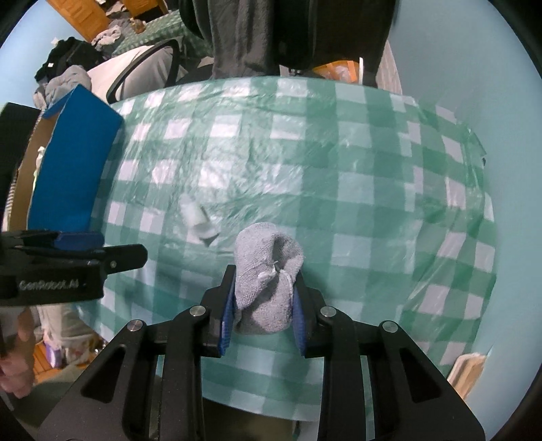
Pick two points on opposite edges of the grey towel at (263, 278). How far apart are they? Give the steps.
Physical span ~ 3.1 cm
Edges: (235, 278), (295, 278)
Span in the image = 295 - 235 = 60 px
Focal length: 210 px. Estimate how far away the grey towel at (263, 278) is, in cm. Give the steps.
Depth = focal length * physical span / span in the image = 210 * 3.1 / 60 = 10.8 cm
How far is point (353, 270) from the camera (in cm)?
16.7
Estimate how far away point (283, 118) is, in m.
0.206
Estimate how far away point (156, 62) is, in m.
0.814
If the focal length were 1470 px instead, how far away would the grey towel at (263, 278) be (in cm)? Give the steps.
Depth = focal length * physical span / span in the image = 1470 * 3.1 / 60 = 76.0 cm
